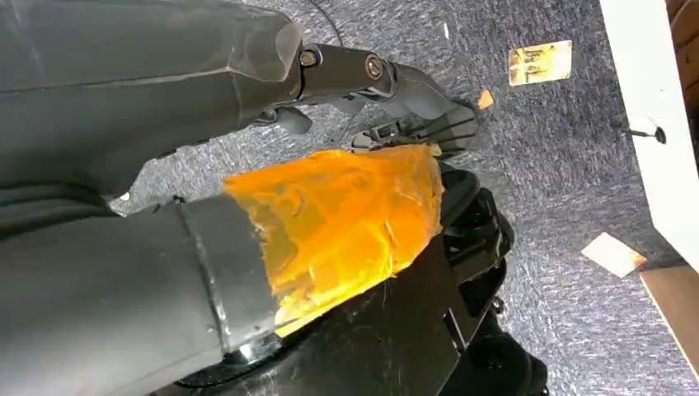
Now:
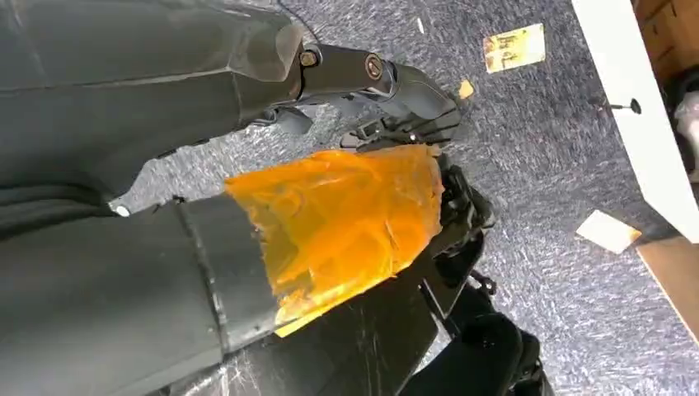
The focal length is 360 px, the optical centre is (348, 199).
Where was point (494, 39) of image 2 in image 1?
[520, 51]
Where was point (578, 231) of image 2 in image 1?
[583, 251]
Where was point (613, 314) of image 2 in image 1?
[609, 336]
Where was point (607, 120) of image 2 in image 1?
[626, 144]
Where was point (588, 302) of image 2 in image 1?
[585, 321]
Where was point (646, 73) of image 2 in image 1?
[677, 104]
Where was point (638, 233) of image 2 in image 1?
[643, 258]
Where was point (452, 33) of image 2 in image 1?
[478, 41]
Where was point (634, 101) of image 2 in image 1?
[659, 129]
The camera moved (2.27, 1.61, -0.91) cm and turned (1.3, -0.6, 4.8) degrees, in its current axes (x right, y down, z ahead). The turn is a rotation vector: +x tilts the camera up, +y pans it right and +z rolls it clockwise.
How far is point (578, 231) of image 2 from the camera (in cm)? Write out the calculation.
Same point in image 1: (583, 251)
Lens distortion: small
Corrected for the turn = (583, 251) rotated by (-1.3, 0.6, -4.8) degrees = (593, 240)
Disparity in x = 593 - 578 = 15 px
Pixels from centre = 593 - 348 = 245 px
Depth = (focal length · move right - pixels from centre · move ahead) / disparity = (360 · 2.27 - 245 · (-0.91)) / 15 = (817.2 - (-222.95)) / 15 = 1040.15 / 15 = 69.3 cm
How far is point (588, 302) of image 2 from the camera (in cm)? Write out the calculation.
Same point in image 1: (585, 321)
Lens distortion: small
Corrected for the turn = (585, 321) rotated by (-1.3, 0.6, -4.8) degrees = (602, 310)
Disparity in x = 602 - 588 = 14 px
Pixels from centre = 602 - 348 = 254 px
Depth = (focal length · move right - pixels from centre · move ahead) / disparity = (360 · 2.27 - 254 · (-0.91)) / 14 = (817.2 - (-231.14)) / 14 = 1048.34 / 14 = 74.9 cm
